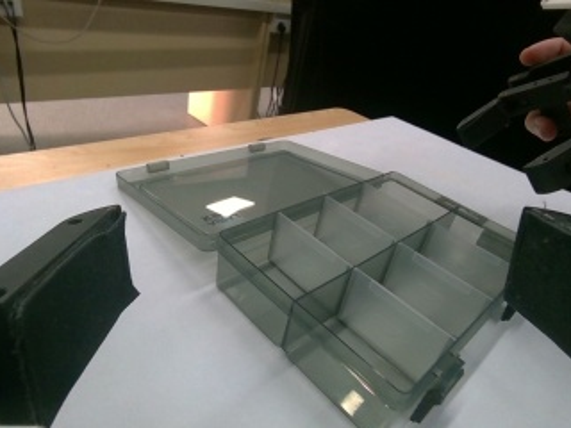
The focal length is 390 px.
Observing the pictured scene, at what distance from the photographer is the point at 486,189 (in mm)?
463

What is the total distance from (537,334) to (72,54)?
5.089ft

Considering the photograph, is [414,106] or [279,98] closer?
[414,106]

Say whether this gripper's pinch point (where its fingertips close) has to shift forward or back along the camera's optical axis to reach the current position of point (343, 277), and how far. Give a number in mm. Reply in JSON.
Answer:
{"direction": "forward", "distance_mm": 106}

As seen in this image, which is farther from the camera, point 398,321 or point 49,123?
point 49,123

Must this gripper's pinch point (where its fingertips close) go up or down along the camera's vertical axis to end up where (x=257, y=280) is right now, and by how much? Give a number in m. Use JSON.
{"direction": "down", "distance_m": 0.034}

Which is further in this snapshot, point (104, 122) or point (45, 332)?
point (104, 122)

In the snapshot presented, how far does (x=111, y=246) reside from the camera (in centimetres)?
8.2

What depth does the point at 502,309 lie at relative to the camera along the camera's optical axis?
27.0cm

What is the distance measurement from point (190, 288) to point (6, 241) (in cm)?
12.5

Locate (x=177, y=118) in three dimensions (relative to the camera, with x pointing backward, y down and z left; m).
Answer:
(-2.285, -0.567, 0.642)

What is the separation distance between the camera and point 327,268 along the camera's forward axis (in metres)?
0.24

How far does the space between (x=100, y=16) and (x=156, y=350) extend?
148.8cm

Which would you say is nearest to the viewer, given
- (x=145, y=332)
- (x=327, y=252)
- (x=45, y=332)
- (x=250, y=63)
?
(x=45, y=332)

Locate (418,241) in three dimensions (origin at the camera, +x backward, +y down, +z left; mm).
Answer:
(-280, 20, -95)

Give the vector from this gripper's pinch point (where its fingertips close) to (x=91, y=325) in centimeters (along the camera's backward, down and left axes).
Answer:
(3.5, 2.0, 4.6)

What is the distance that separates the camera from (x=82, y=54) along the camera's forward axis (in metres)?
1.36

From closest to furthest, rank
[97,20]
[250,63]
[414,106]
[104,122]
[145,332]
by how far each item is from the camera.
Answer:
[145,332], [414,106], [97,20], [250,63], [104,122]

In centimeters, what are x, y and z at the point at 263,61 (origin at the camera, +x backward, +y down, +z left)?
(-185.2, -73.1, 10.8)

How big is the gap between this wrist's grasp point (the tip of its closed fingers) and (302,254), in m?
0.14

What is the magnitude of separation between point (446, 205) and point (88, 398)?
0.28m

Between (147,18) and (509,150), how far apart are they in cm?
131.3

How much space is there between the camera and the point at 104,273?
3.14 inches

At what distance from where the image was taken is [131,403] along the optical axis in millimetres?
175

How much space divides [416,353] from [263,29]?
183.6cm

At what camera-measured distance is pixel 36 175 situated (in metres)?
0.35

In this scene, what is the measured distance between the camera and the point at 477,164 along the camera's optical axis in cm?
52.5
